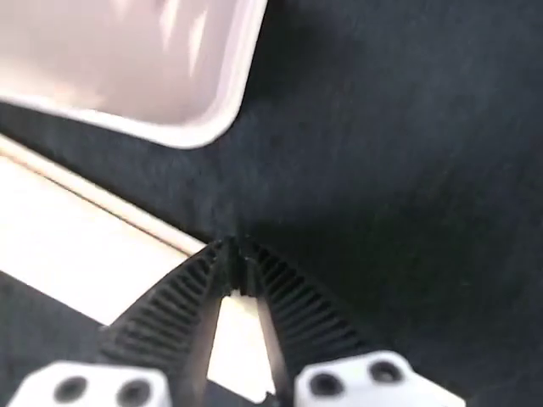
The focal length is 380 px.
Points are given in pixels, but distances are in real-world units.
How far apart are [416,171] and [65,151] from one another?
12.6 centimetres

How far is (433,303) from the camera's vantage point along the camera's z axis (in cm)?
13.4

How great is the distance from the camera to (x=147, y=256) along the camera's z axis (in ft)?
0.476

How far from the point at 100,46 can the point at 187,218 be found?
6.8 centimetres

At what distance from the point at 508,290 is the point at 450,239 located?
26 millimetres

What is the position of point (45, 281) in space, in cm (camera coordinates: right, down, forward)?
(-8.7, 3.3, 15.2)

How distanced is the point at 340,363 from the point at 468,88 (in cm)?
9.5

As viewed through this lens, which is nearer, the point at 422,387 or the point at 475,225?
the point at 422,387

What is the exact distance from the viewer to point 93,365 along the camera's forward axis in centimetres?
7.9

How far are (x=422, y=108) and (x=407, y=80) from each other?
1.0 cm

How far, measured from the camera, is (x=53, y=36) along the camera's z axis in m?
0.138

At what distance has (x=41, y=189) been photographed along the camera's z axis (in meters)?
0.147

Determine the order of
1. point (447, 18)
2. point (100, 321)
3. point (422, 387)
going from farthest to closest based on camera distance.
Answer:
point (100, 321)
point (447, 18)
point (422, 387)

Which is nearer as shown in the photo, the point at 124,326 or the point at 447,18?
the point at 124,326

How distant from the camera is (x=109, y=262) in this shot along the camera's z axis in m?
0.147

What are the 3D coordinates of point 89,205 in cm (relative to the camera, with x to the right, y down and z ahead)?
(-6.7, 0.3, 14.6)

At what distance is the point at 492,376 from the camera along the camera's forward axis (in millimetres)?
133

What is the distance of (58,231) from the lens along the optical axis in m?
0.148

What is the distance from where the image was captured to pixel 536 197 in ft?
0.410

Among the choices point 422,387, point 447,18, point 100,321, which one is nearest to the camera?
point 422,387

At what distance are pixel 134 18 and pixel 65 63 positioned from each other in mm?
30

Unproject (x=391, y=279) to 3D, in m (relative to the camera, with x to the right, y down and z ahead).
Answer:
(0.044, 0.029, 0.135)
